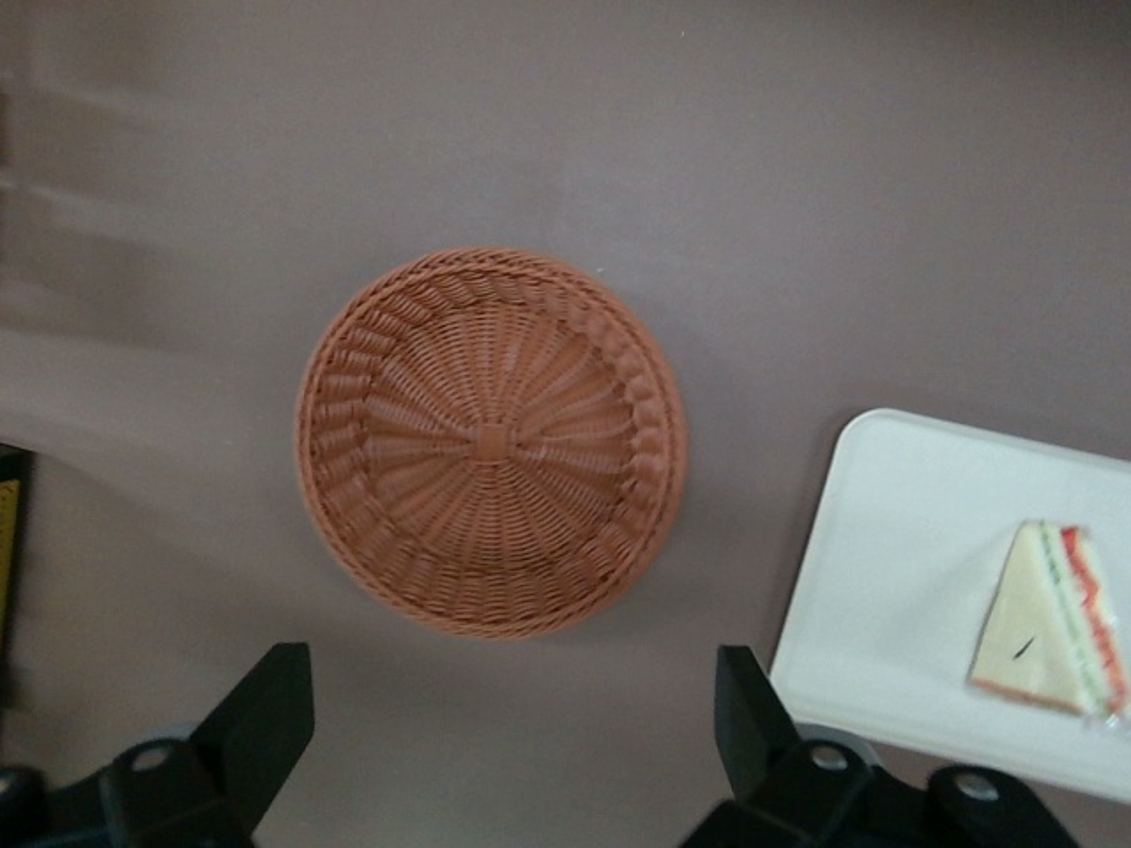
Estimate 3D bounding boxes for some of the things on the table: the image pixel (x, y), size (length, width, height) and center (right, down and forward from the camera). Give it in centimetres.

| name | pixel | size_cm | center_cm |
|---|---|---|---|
| brown wicker basket | [490, 442] | [28.3, 28.2, 6.1] | [-5.6, 1.6, 53.3] |

